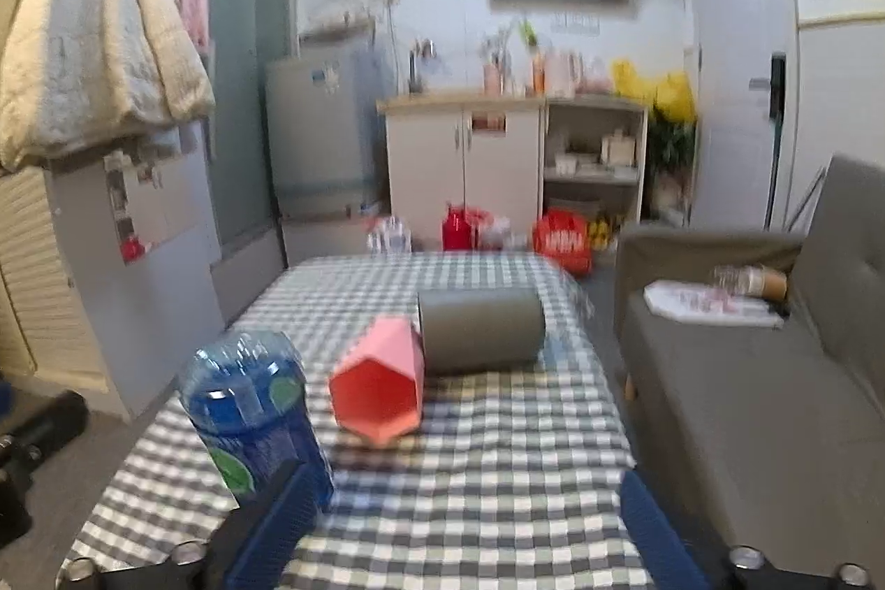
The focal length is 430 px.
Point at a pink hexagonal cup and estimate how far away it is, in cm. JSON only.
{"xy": [377, 382], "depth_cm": 29.1}
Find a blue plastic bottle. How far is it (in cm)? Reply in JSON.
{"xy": [253, 407], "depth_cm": 19.1}
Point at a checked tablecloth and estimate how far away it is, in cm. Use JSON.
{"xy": [469, 549], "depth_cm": 22.6}
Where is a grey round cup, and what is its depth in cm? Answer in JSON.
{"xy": [480, 328], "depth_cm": 34.7}
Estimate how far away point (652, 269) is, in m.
1.028
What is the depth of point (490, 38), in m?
1.844
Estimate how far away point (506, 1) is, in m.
1.727
